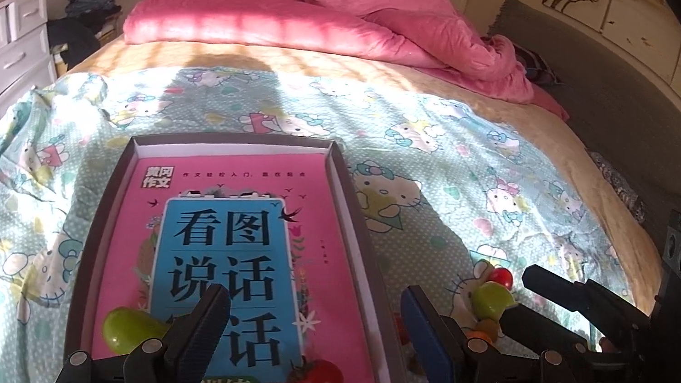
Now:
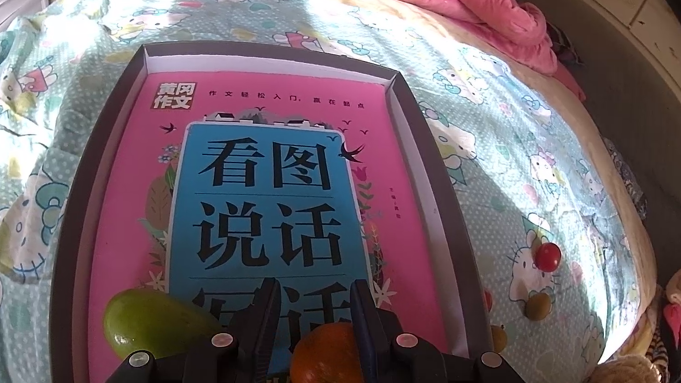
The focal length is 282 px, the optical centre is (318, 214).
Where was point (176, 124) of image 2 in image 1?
[159, 199]
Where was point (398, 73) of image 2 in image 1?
[335, 143]
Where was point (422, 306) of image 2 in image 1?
[345, 332]
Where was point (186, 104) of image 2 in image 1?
[166, 184]
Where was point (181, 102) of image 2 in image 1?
[162, 182]
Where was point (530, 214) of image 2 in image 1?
[480, 247]
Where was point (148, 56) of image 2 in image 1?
[138, 145]
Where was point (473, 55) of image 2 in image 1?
[433, 103]
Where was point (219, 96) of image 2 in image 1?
[190, 177]
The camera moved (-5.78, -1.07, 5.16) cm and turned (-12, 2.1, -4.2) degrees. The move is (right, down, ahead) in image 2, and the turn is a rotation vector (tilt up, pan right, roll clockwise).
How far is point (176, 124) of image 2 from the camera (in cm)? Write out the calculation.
Same point in image 1: (159, 199)
Lens distortion: too large to triangulate
Depth by eye ≈ 17.1 cm
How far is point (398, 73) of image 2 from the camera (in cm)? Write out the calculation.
Same point in image 1: (335, 143)
Lens distortion: too large to triangulate
Depth by eye ≈ 22.5 cm
